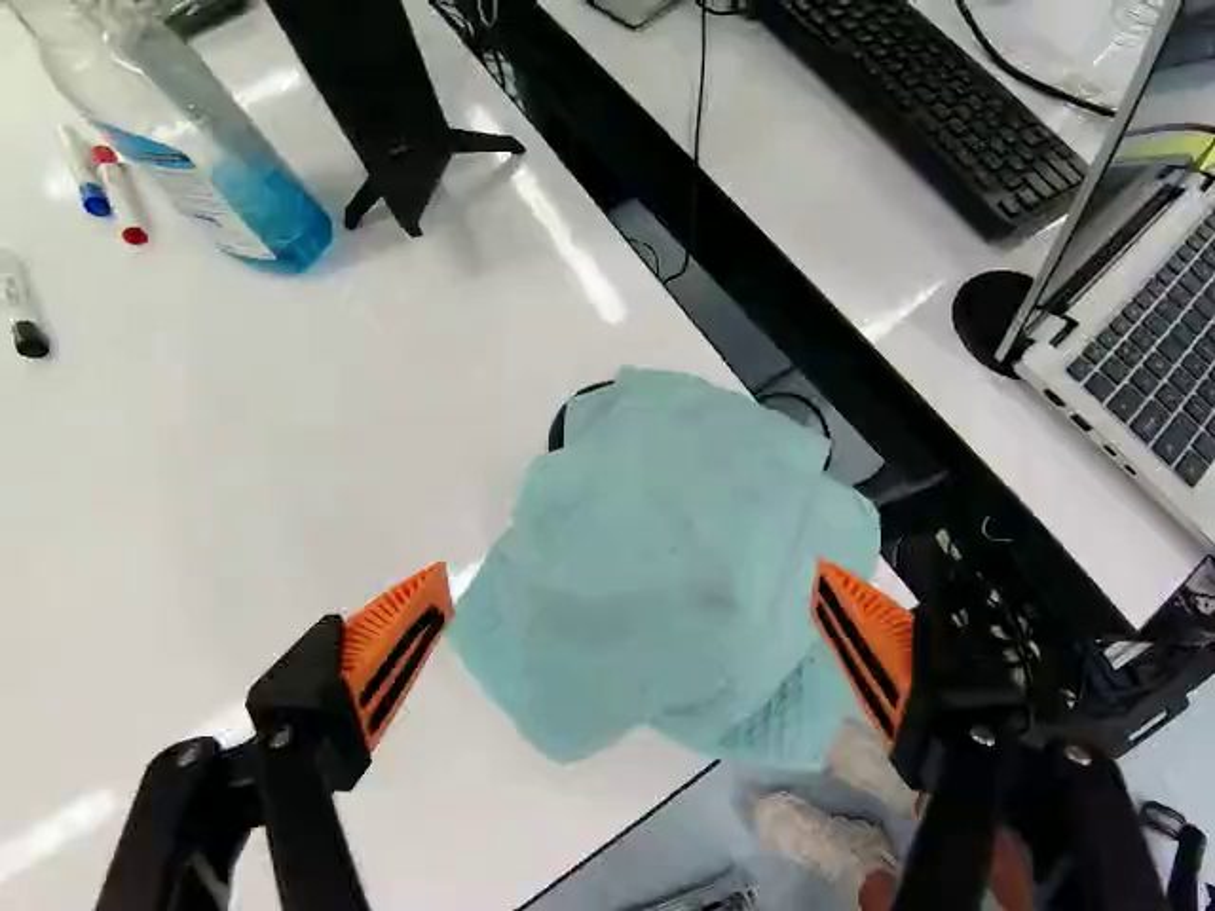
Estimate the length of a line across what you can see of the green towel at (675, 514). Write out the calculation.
Physical span ~ 19.9 cm
Opposite edges: (648, 727), (693, 377)
Span in the image = sqrt((693 - 648)**2 + (727 - 377)**2) = 353 px
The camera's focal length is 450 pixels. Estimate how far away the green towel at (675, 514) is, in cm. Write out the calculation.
Depth = focal length * physical span / span in the image = 450 * 19.9 / 353 = 25.4 cm
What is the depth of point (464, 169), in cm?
37.2
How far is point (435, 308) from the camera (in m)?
0.335
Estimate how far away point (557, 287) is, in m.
0.339
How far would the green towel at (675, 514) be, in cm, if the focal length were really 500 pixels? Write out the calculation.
Depth = focal length * physical span / span in the image = 500 * 19.9 / 353 = 28.2 cm
